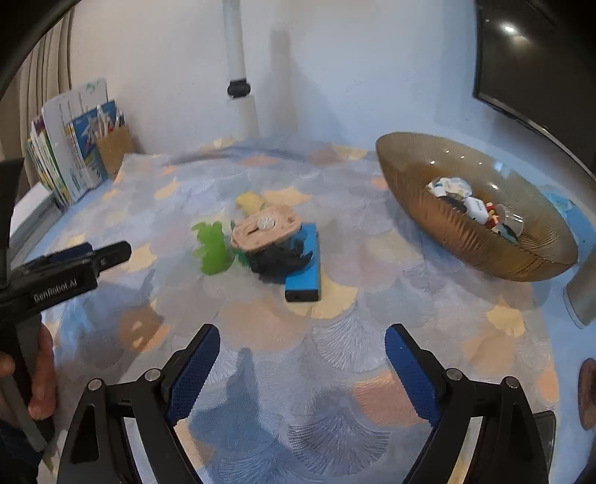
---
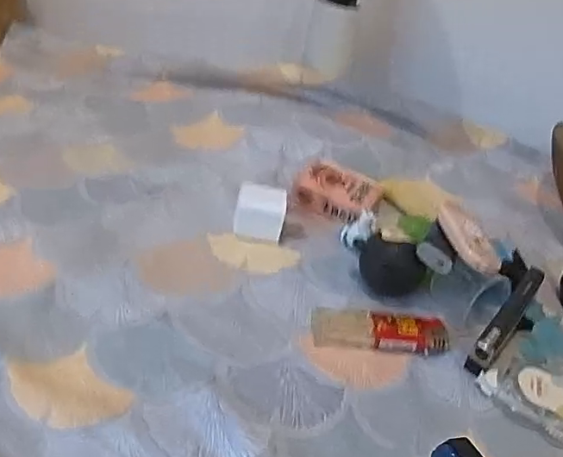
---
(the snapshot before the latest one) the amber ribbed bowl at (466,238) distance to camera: 0.129 m
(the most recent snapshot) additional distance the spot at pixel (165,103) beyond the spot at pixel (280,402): 0.228 m
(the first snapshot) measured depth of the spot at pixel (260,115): 0.356 m
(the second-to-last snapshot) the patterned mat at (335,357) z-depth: 0.133 m
